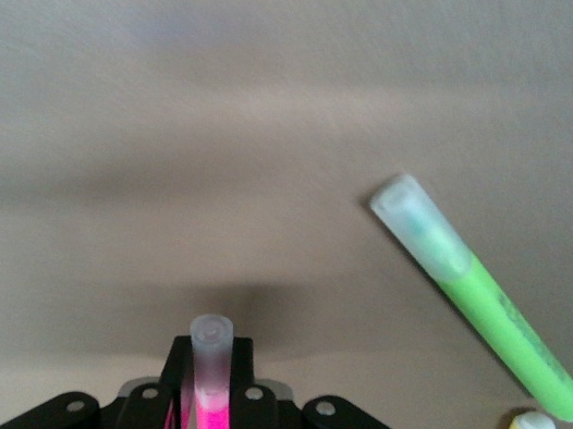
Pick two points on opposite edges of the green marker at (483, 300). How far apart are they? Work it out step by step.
Real span ≈ 1.7 cm
Endpoints: (465, 317), (500, 287)
Apparent span = √((500 - 465)² + (317 - 287)²) = 46 px
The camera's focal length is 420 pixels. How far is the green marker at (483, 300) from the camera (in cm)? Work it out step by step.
Distance from the camera = focal length × real span / apparent span = 420 × 1.7 / 46 = 15.5 cm
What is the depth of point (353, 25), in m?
0.117
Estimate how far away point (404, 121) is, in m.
0.129
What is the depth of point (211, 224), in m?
0.149
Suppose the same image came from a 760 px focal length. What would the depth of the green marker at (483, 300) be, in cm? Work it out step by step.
Distance from the camera = focal length × real span / apparent span = 760 × 1.7 / 46 = 28.1 cm
